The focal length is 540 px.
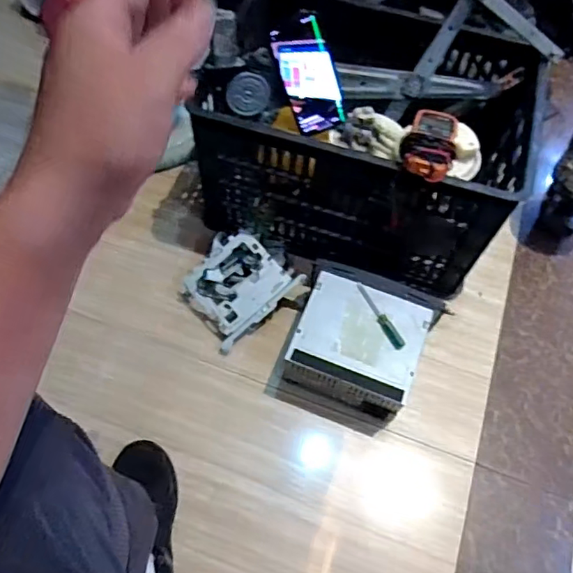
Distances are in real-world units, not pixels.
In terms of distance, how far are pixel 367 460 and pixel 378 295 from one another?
9.82 inches

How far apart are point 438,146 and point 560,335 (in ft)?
1.466

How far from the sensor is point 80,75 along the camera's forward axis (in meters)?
0.232

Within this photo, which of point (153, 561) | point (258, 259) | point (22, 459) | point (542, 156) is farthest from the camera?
point (542, 156)

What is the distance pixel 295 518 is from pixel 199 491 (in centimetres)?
14.5

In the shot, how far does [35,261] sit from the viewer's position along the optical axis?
9.43 inches

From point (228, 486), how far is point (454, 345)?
43.5 cm

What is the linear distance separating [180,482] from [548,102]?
3.795 ft

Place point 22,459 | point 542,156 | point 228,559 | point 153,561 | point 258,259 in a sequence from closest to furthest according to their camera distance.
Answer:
point 22,459 → point 153,561 → point 228,559 → point 258,259 → point 542,156

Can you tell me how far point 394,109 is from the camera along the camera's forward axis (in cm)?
93.2

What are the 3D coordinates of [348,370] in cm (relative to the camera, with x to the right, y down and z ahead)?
(9.0, 12.1, 77.2)

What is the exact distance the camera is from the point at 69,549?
333mm

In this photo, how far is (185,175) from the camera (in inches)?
44.20

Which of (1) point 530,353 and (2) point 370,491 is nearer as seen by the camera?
(2) point 370,491

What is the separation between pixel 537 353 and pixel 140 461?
668 millimetres

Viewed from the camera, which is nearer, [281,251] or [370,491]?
[370,491]

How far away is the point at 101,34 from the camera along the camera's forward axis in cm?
23.8

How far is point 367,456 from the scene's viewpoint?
81.4cm

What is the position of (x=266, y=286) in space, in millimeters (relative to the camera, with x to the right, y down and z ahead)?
(-33, 1, 888)

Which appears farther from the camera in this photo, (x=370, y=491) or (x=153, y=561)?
(x=370, y=491)

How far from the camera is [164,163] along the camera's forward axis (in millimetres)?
1086

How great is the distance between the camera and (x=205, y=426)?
810 millimetres

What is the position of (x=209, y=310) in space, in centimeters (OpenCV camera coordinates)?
(-13.0, 4.1, 90.5)
